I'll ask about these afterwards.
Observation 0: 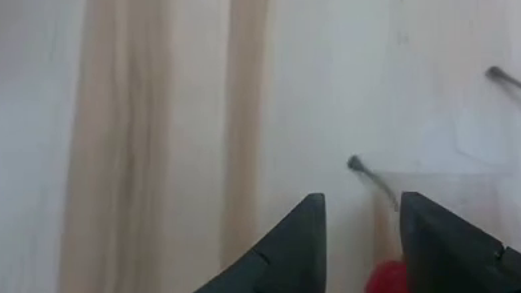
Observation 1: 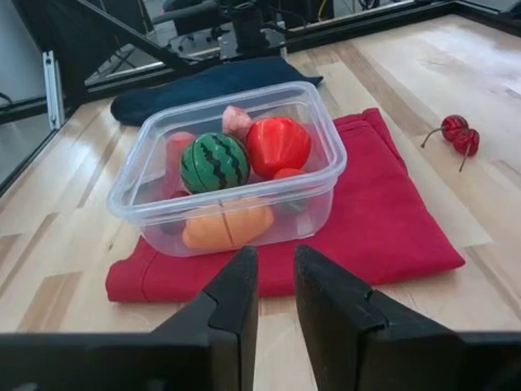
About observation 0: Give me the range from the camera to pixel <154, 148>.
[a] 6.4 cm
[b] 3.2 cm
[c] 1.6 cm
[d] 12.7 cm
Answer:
d
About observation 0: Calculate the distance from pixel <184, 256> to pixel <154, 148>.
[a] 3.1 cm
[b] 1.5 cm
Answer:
a
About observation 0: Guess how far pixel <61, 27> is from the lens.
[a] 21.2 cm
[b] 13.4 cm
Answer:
b
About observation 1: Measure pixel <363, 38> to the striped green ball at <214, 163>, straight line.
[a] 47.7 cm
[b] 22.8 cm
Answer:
a
